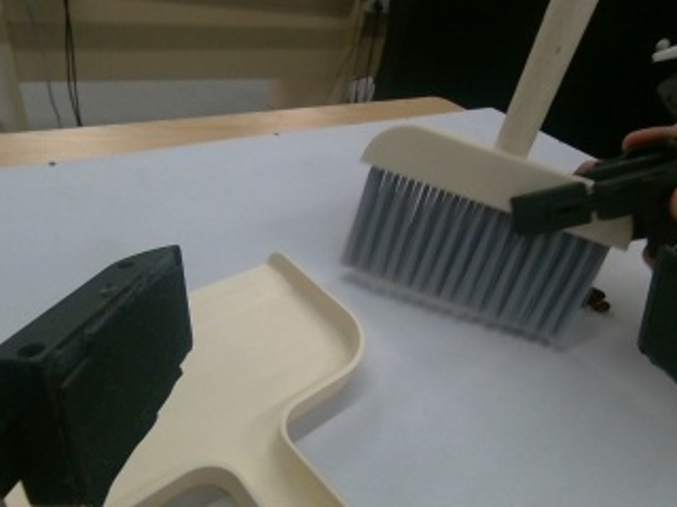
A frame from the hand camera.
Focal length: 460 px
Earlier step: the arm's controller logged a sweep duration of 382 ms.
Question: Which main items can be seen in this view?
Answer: A brush, a dustpan, gripper jaws and some cables in the background are in view.

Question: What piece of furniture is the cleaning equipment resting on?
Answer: Table

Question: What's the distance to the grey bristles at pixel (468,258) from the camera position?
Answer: 27.5cm

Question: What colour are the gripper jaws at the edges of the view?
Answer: The gripper jaws are black.

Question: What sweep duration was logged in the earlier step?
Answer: The logged sweep duration was 382 ms.

